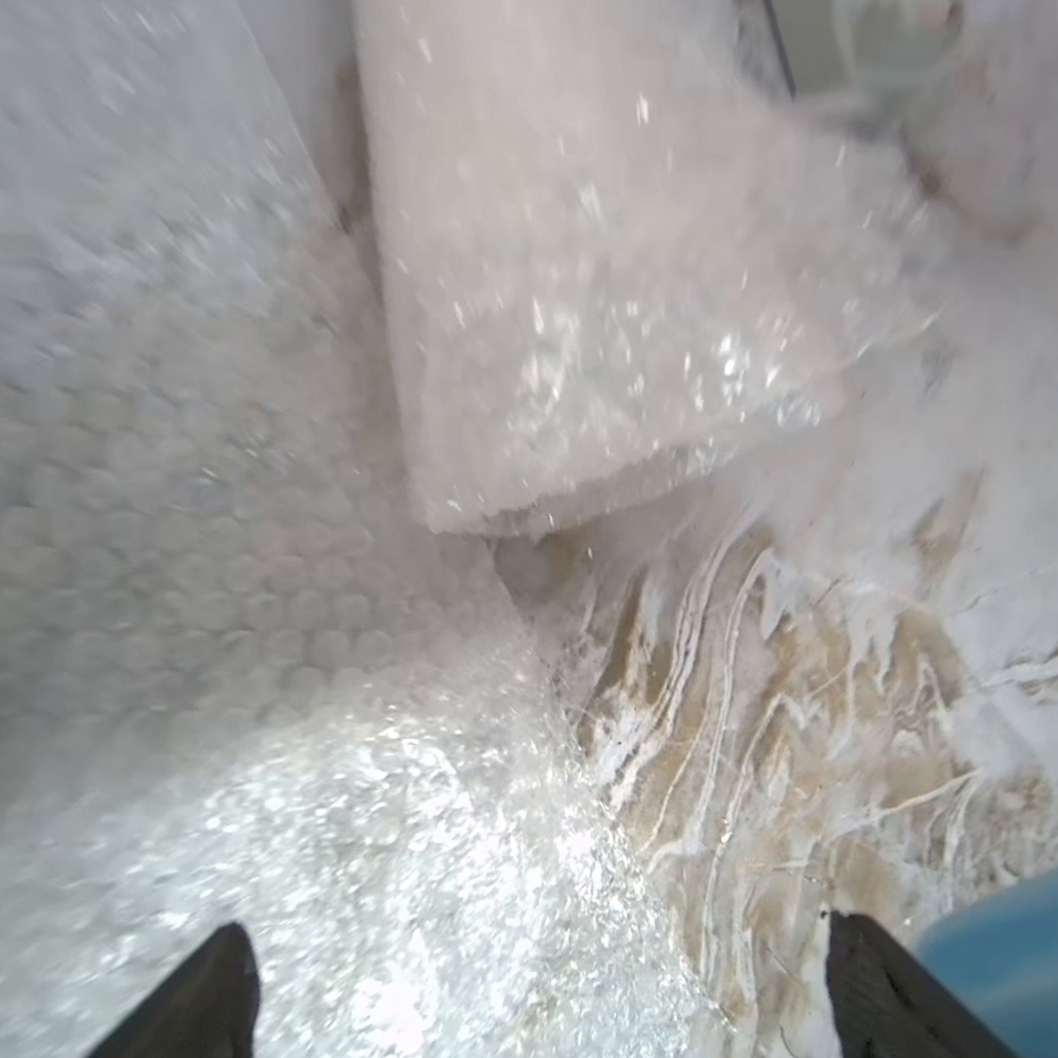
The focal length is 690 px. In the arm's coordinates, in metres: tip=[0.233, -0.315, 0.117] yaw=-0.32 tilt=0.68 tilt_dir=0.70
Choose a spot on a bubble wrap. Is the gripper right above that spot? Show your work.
Bubble wrap: pixel (653, 250)
Going straight down, the gripper lands at: (407, 780)
Gap right in the image ≈ 0.032 m
Gap up in the image ≈ 0.112 m
Image right, in the arm's axes = (cos(yaw), sin(yaw)) = (cos(-0.32), sin(-0.32)) = (0.949, -0.315)
Image up, in the arm's axes = (-sin(yaw), cos(yaw)) = (0.315, 0.949)
Move = gap right * image right + gap up * image up = 0.032 * (0.949, -0.315) + 0.112 * (0.315, 0.949) = (0.066, 0.096) m
New position = tip + move = (0.233, -0.315) + (0.066, 0.096) = (0.299, -0.219) m
Length of the move = sqrt(0.066^2 + 0.096^2) = 0.116 m
Lined up (within 0.02 m)? 0.116 >= 0.02, so no
